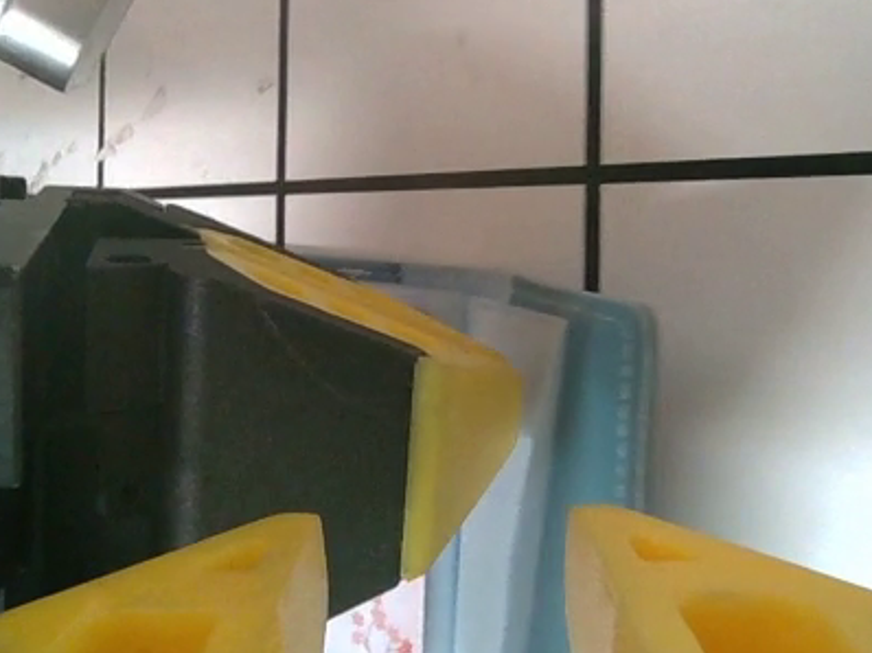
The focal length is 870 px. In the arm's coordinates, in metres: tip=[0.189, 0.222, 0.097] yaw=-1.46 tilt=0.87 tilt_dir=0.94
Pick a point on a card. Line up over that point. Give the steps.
Card: pixel (382, 649)
Spot straight below the gripper: (755, 447)
Gap right in the picture ≈ -0.085 m
Gap up in the picture ≈ -0.054 m
Picture right, in the arm's axes = (cos(yaw), sin(yaw)) = (cos(-1.46), sin(-1.46)) = (0.111, -0.994)
Picture up, in the arm's axes = (-sin(yaw), cos(yaw)) = (0.994, 0.111)
Move = gap right × picture right + gap up × picture up = -0.085 × (0.111, -0.994) + (-0.054) × (0.994, 0.111) = (-0.063, 0.078) m
Goal = tip + move = (0.189, 0.222) + (-0.063, 0.078) = (0.126, 0.300) m
Length of the move = √((-0.063)² + 0.078²) = 0.100 m
Lined up before the move (within 0.02 m)? 0.100 ≥ 0.02, so no
